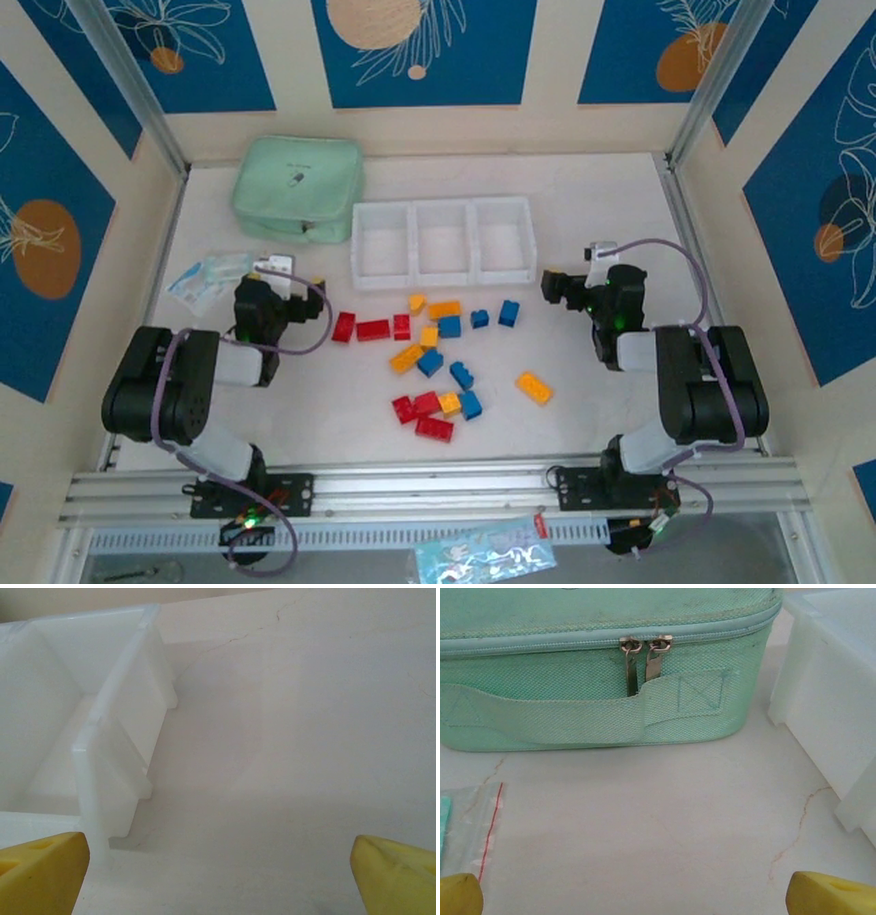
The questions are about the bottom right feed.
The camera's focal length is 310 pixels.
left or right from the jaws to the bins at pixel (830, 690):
right
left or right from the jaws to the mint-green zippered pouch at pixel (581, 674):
left
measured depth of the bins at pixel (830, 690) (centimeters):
16.7
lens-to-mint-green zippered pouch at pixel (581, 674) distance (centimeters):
17.0
